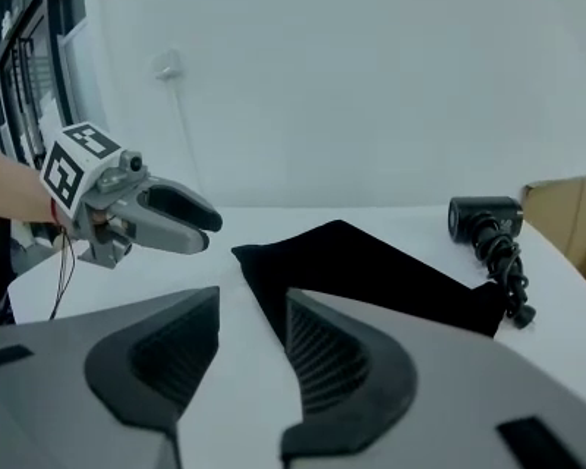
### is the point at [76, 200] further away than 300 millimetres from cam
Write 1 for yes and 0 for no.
0

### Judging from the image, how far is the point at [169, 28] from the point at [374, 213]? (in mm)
~814 millimetres.

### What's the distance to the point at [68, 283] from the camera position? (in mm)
~367 millimetres.

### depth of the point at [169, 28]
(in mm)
~427 millimetres.

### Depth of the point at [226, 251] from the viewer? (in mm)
~450 millimetres.

